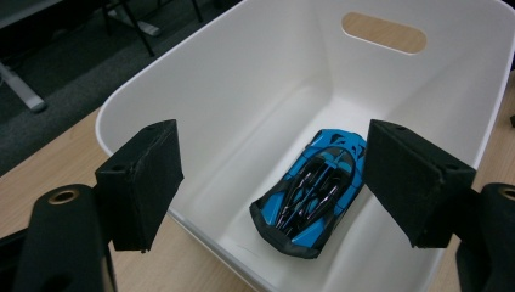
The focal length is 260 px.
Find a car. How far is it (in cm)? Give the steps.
Pixel: (298, 212)
Opposite edges: (290, 167), (342, 216)
Size in the image = sqrt((342 - 290)^2 + (216 - 167)^2) = 71 px
Real size: about 6.4 cm
Distance from the camera = focal length * real size / size in the image = 260 * 6.4 / 71 = 23.4 cm
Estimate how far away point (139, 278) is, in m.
0.23
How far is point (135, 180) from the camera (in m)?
0.07
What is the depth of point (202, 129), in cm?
24.4
